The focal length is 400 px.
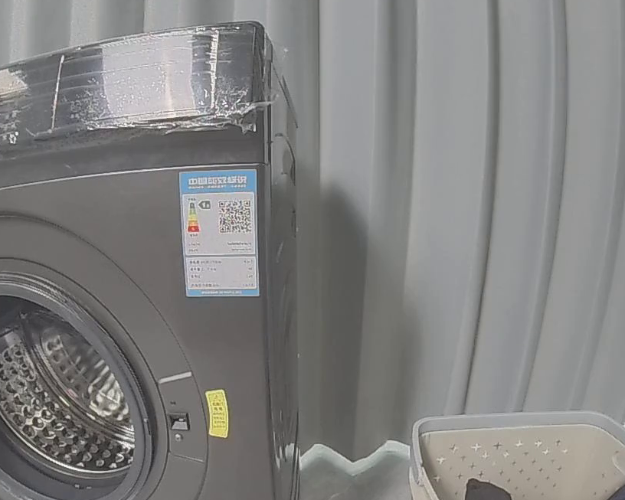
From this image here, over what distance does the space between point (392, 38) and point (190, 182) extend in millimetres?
689

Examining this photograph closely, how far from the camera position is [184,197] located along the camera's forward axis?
33.8cm

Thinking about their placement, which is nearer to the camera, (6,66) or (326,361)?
(6,66)

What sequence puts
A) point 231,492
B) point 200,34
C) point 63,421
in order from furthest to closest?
point 63,421 → point 231,492 → point 200,34

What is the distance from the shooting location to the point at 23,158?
1.088 feet

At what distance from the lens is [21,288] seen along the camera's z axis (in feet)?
1.177

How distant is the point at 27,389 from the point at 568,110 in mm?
1286

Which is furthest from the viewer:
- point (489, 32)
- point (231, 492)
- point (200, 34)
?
point (489, 32)

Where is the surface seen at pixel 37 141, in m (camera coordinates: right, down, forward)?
(-0.252, -0.110, 0.327)

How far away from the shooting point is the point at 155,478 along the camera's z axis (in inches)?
15.27

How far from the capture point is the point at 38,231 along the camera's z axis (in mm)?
353

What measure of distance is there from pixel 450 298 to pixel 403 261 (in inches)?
5.66

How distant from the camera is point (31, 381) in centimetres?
54.2

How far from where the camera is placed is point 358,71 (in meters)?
0.842

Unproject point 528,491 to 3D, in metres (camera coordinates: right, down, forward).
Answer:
(0.405, 0.431, 0.584)

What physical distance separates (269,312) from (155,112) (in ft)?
0.652

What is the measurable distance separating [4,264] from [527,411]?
1.215m

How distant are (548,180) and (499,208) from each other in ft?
0.441

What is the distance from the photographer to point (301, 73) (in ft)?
2.784

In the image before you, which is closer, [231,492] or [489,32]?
[231,492]

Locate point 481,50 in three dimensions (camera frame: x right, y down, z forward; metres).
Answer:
(0.360, -0.448, 0.808)

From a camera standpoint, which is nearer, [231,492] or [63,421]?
[231,492]

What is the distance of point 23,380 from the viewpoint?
52.5 cm
